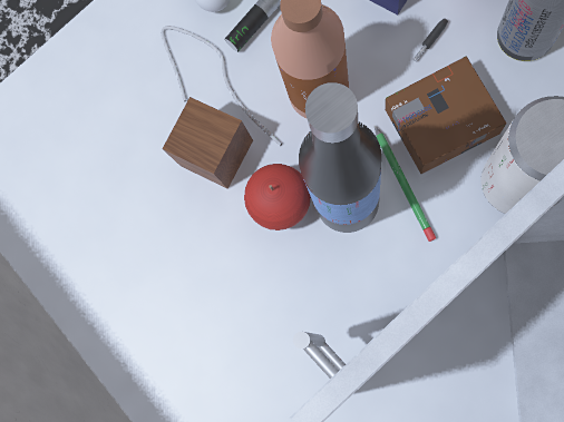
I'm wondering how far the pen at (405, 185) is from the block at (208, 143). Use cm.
18.3
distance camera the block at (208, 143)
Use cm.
54.6
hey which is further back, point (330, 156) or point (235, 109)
point (235, 109)
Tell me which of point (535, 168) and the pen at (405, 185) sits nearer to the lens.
point (535, 168)
